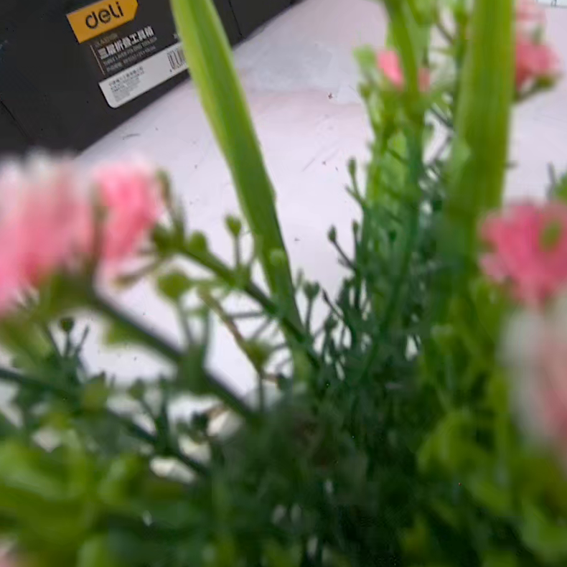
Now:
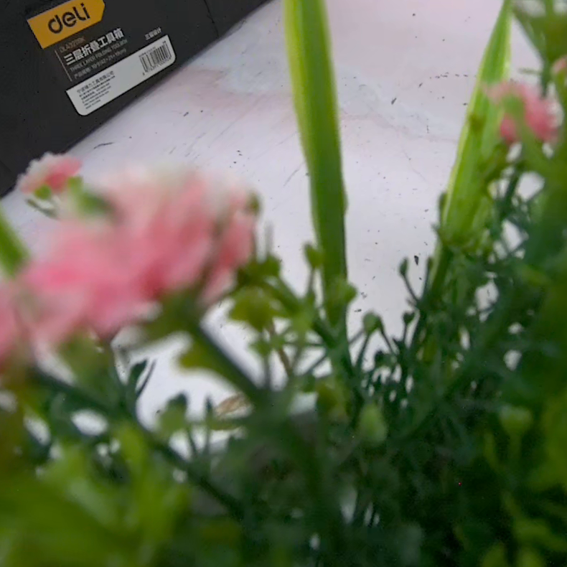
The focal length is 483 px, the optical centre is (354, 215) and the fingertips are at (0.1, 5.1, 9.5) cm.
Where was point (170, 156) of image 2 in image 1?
[193, 147]
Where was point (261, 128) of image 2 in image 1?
[281, 122]
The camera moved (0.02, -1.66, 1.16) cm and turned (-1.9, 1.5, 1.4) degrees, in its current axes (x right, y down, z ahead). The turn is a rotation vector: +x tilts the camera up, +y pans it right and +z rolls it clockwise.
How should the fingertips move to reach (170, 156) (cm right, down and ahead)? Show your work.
Match in image 1: (193, 147)
Lens distortion: small
Corrected for the turn = (193, 147) rotated by (1.9, -1.5, -1.4) degrees = (176, 134)
Shift in y = 134 - 156 = -22 px
Pixels from centre = 134 - 215 = -81 px
Depth = (focal length * move down - pixels from centre * move ahead) / shift = (483 * (-1.66) - (-81) * 1.16) / (-22) = (-801.78 - (-93.96)) / (-22) = -707.82 / (-22) = 32.2 cm
Right of the camera ~ -12.3 cm
Down from the camera ~ -3.7 cm
Offset = (right, down, depth) - fingertips = (-12.3, -3.7, 32.2) - (0.1, 5.1, 9.5) = (-12.4, -8.8, 22.7) cm
Between the fingers? no
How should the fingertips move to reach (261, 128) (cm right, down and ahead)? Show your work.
Match in image 1: (281, 122)
Lens distortion: small
Corrected for the turn = (281, 122) rotated by (1.9, -1.5, -1.4) degrees = (265, 107)
Shift in y = 107 - 128 = -21 px
Pixels from centre = 107 - 215 = -108 px
Depth = (focal length * move down - pixels from centre * move ahead) / shift = (483 * (-1.66) - (-108) * 1.16) / (-21) = (-801.78 - (-125.28)) / (-21) = -676.5 / (-21) = 32.2 cm
Right of the camera ~ -6.2 cm
Down from the camera ~ -5.4 cm
Offset = (right, down, depth) - fingertips = (-6.2, -5.4, 32.2) - (0.1, 5.1, 9.5) = (-6.3, -10.5, 22.7) cm
Between the fingers? no
